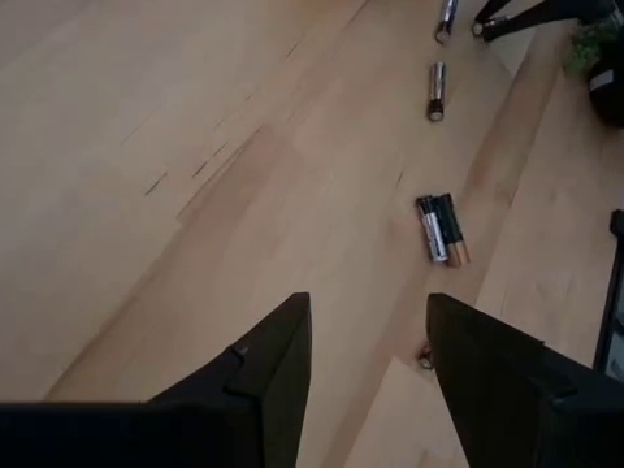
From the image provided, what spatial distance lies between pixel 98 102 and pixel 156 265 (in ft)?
0.251

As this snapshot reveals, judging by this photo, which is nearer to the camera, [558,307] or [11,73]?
[11,73]

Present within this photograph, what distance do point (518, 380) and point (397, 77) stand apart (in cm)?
25.7

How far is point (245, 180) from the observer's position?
21.7 centimetres

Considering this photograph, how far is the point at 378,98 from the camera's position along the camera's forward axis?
0.894 feet

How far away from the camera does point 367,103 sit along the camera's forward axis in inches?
10.50

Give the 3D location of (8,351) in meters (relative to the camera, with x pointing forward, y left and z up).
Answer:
(0.159, 0.112, -0.043)

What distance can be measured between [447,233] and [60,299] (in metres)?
0.213

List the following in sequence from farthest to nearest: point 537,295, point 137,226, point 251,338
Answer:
point 537,295
point 137,226
point 251,338

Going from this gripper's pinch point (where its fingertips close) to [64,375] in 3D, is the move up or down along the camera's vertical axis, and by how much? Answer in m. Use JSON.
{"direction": "down", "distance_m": 0.035}

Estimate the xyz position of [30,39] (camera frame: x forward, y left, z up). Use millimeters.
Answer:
(180, 117, 81)

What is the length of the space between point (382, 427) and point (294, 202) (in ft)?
0.441

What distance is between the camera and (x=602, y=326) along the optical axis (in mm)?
362

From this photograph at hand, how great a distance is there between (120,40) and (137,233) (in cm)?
9.0

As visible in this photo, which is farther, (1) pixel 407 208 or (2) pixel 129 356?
(1) pixel 407 208

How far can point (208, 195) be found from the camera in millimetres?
206

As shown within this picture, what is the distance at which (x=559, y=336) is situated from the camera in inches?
12.91

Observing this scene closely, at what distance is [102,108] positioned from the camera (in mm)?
189

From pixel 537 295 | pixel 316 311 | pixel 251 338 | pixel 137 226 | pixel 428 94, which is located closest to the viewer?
pixel 251 338

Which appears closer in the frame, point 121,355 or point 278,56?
point 121,355

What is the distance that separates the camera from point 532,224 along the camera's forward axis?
13.17 inches

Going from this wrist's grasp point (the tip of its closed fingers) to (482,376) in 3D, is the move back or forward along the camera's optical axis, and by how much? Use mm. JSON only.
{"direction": "back", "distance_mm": 34}

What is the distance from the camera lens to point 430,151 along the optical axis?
0.946 feet

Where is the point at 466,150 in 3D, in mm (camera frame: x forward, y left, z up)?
(307, -114, 62)

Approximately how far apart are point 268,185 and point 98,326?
10.3 centimetres

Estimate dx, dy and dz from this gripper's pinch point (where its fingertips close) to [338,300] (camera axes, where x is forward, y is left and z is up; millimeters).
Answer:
(123, 0, -17)

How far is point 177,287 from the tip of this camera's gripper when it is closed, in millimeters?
112
